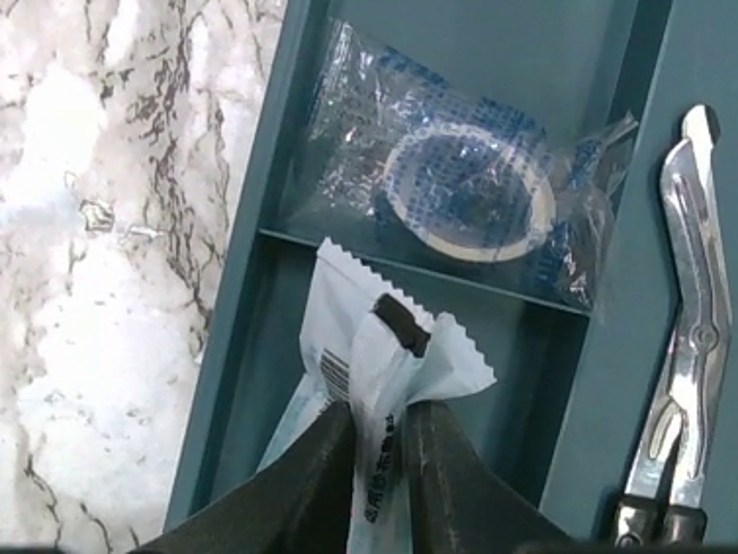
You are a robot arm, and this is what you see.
The spot at pixel column 384, row 51 sits 172 millimeters from the camera.
The direct distance between the spot at pixel column 396, row 208 and the spot at pixel column 278, row 186 works out to 27 millimeters.
Along the viewing axis, the spot at pixel column 396, row 208 lies beyond the spot at pixel column 437, row 539 by 92 millimeters.
The distance from the camera to the spot at pixel column 278, row 186 comes out to 174 millimeters.
The distance between the lens and the spot at pixel column 34, row 537 is 189 millimeters.
The spot at pixel column 34, row 537 and the spot at pixel column 715, row 26 are 209 millimeters apart.
